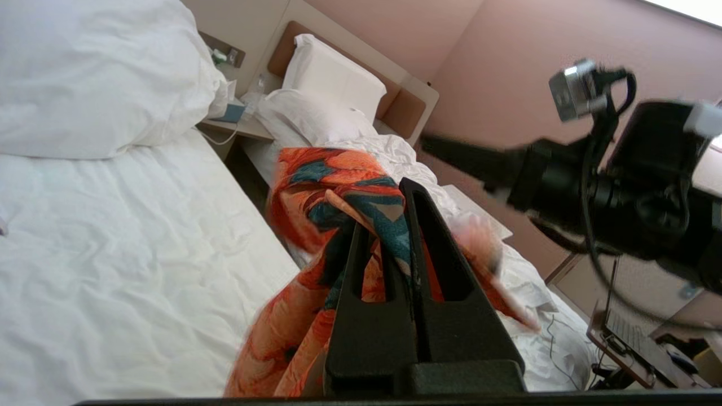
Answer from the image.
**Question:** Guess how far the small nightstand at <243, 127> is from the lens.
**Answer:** Its depth is about 1.68 metres.

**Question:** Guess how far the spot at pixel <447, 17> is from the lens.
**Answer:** Its depth is about 2.61 metres.

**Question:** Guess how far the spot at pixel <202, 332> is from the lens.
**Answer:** Its depth is about 0.59 metres.

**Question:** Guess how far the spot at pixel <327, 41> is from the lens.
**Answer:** Its depth is about 2.15 metres.

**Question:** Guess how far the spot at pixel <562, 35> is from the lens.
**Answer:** Its depth is about 2.39 metres.

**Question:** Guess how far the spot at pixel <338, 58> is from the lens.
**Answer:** Its depth is about 2.07 metres.

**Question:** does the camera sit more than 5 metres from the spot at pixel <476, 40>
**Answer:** No.

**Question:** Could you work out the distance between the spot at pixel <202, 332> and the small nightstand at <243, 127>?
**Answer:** The distance is about 1.26 metres.

